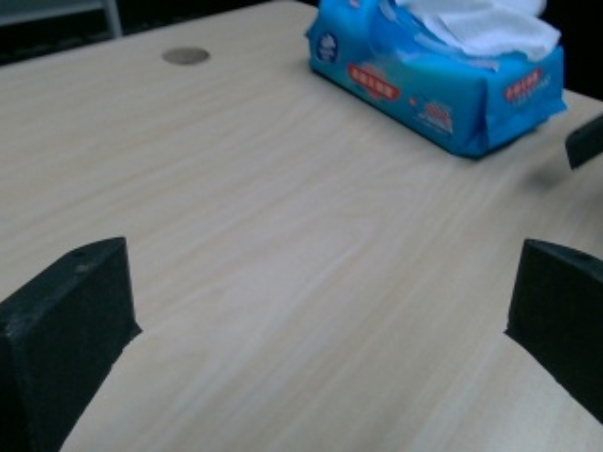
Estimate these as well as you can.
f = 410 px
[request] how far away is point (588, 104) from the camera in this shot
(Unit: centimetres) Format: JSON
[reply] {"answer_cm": 41}
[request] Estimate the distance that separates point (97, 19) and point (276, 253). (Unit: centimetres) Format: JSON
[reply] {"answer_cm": 242}
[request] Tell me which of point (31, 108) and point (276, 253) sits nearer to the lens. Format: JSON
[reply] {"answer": "point (276, 253)"}
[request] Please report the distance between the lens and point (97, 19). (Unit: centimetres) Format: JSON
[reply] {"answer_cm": 211}
